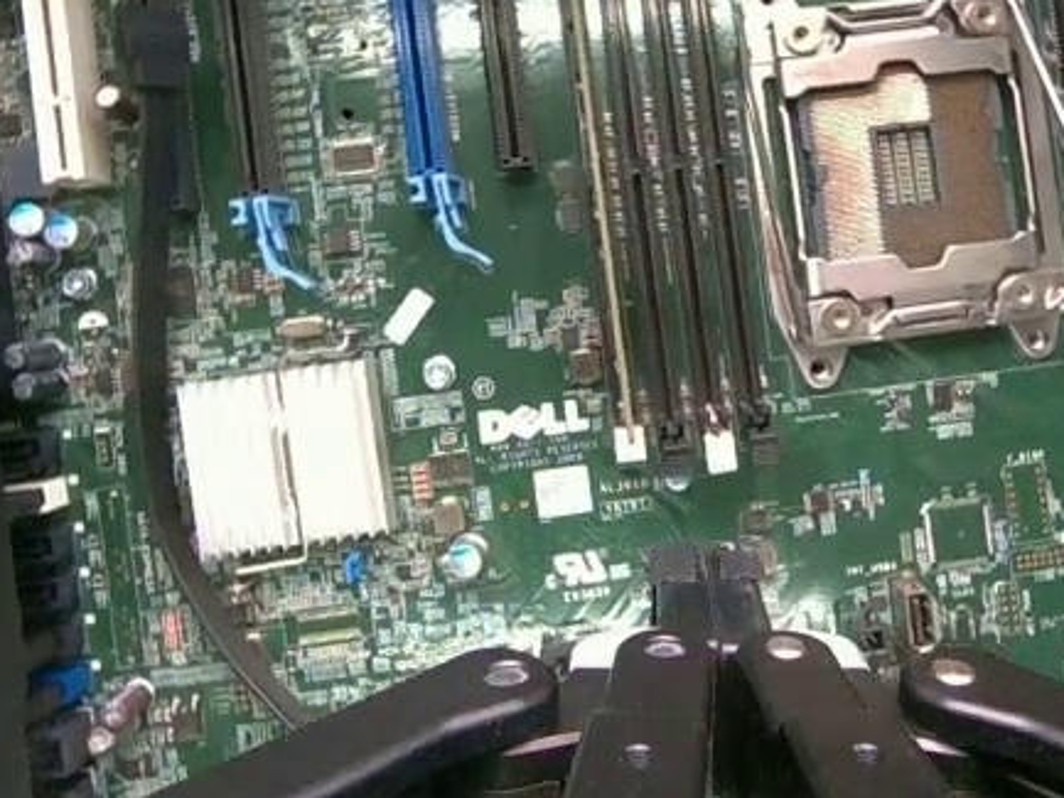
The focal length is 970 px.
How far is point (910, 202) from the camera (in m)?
0.242
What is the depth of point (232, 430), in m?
0.223
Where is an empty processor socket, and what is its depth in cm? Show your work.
Location: (917, 173)
Endpoints: (880, 0), (927, 335)
Apparent span = sqrt((927 - 880)^2 + (335 - 0)^2) = 338 px
Actual span ≈ 8.4 cm
Distance = focal length * actual span / apparent span = 970 * 8.4 / 338 = 24.1 cm
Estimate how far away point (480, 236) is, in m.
0.238
